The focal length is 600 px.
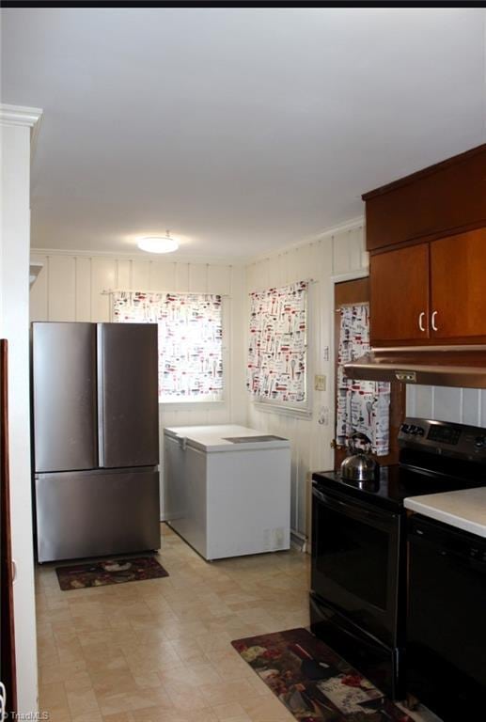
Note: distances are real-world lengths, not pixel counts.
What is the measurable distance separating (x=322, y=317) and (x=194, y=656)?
7.90 ft

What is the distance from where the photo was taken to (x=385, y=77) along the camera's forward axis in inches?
73.8

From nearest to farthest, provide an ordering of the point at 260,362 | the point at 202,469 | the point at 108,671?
the point at 108,671 → the point at 202,469 → the point at 260,362

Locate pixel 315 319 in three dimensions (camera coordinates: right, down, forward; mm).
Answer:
(540, -312, 4488)

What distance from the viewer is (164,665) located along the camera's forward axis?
2902 millimetres

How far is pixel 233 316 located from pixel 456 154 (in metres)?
3.22

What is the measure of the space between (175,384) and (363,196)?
266 centimetres

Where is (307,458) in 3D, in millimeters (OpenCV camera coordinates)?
(494, 742, 4590)

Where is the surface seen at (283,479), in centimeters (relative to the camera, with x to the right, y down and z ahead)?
(30, 89, 452)

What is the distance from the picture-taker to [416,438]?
10.2 feet

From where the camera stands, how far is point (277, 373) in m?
4.95

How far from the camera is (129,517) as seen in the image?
4.43 meters

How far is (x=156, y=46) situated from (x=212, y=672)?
2.61m

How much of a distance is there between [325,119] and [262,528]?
3.08 meters

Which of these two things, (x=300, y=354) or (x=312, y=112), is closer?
(x=312, y=112)

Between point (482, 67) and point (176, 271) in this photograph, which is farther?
point (176, 271)

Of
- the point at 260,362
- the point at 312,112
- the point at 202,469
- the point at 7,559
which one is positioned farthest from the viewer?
the point at 260,362

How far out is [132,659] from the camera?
296cm

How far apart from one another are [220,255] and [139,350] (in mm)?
1334

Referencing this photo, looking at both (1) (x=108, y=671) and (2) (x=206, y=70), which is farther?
(1) (x=108, y=671)

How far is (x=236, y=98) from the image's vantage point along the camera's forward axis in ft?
6.68

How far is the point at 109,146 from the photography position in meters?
2.53

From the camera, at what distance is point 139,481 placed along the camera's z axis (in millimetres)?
4465
